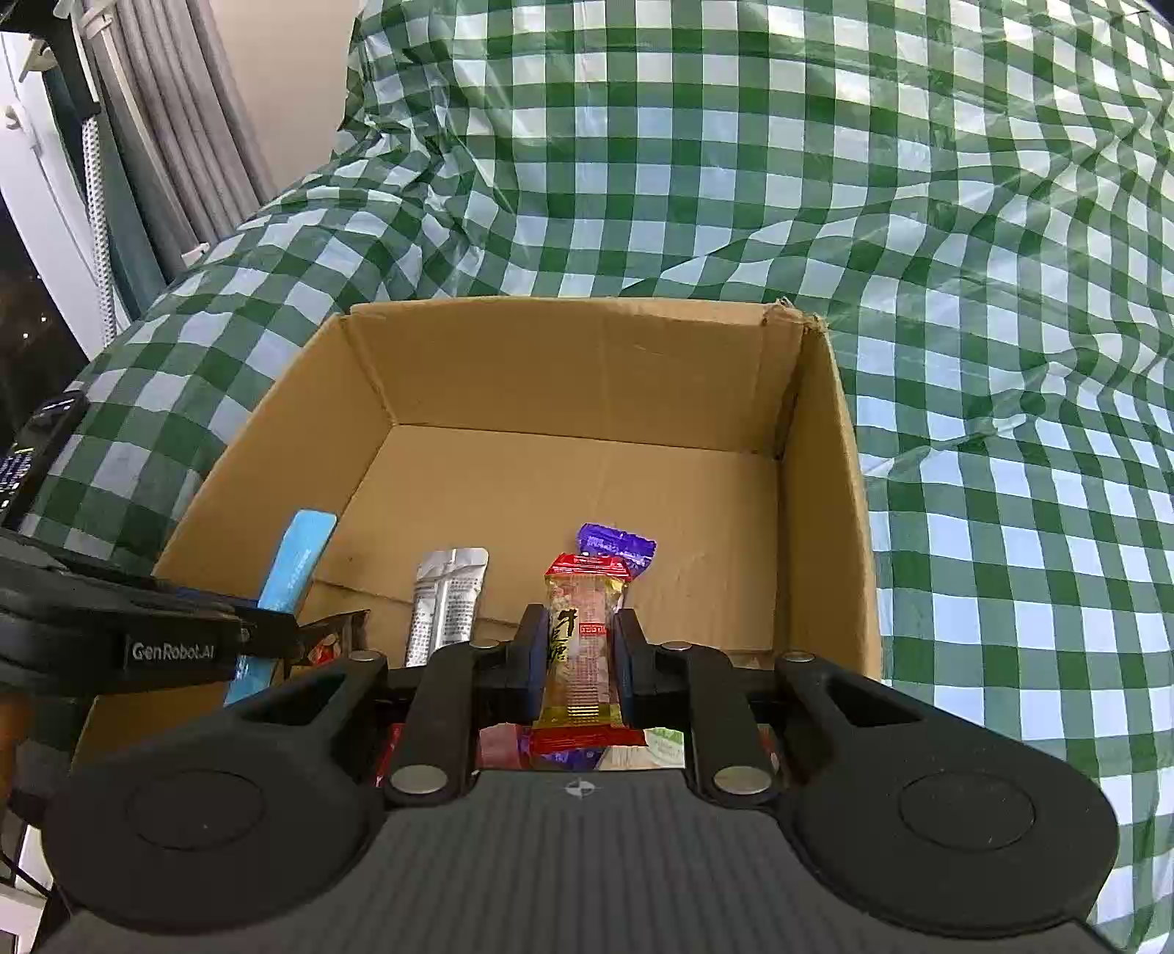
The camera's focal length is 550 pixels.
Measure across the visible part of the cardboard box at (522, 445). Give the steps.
True size ≈ 16.6 cm
Edges: (518, 618), (527, 298)
Size in the image = √((527 - 518)² + (618 - 298)²) = 320 px
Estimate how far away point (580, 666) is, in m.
0.128
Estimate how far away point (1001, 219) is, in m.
0.319
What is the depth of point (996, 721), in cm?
21.2
